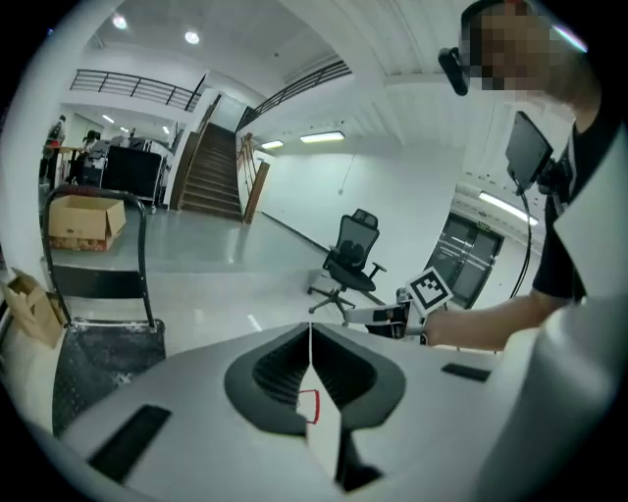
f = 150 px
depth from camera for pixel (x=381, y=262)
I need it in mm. That's 2264 mm.
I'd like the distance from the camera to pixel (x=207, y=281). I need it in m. Roughly 0.999 m from the viewpoint.
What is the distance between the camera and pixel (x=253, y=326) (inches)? Estimated at 41.3 in.
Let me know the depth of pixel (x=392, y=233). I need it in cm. Somewhere near 217.0 cm.
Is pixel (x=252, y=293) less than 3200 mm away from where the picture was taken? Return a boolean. True
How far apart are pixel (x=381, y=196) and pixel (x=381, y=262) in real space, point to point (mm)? Best guess: 1113 mm.
